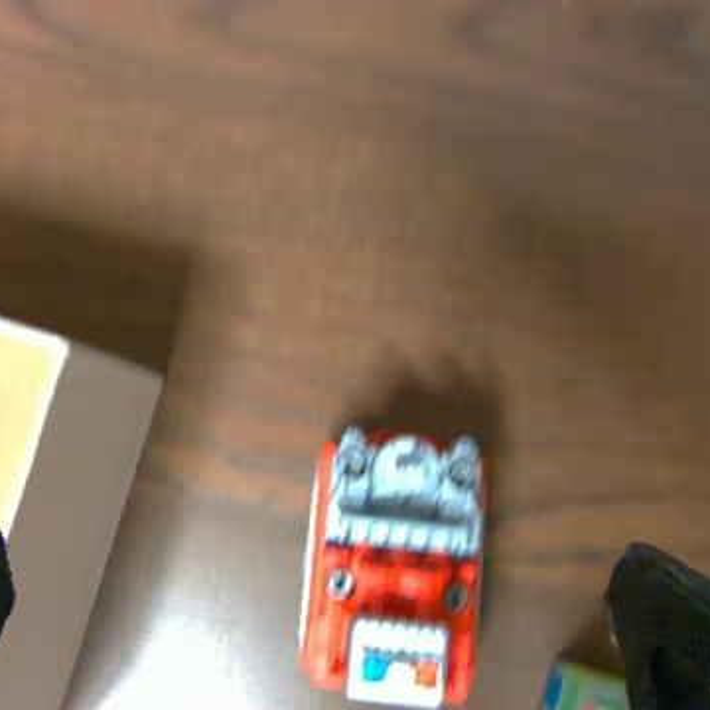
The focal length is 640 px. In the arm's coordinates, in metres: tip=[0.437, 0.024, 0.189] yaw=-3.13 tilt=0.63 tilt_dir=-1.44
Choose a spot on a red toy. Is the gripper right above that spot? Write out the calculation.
Red toy: at (391, 594)
Where the gripper would land: (338, 525)
Offset right in the image ≈ 0.018 m
Offset up in the image ≈ -0.023 m
Image right, in the arm's axes = (cos(yaw), sin(yaw)) = (cos(-3.13), sin(-3.13)) = (-1.000, -0.012)
Image up, in the arm's axes = (-sin(yaw), cos(yaw)) = (0.012, -1.000)
Move = offset right × image right + offset up × image up = 0.018 × (-1.000, -0.012) + (-0.023) × (0.012, -1.000) = (-0.018, 0.023) m
Target = tip + move = (0.437, 0.024) + (-0.018, 0.023) = (0.419, 0.047) m
Distance to move = √((-0.018)² + 0.023²) = 0.029 m
Lined up (within 0.02 m)? 0.029 ≥ 0.02, so no
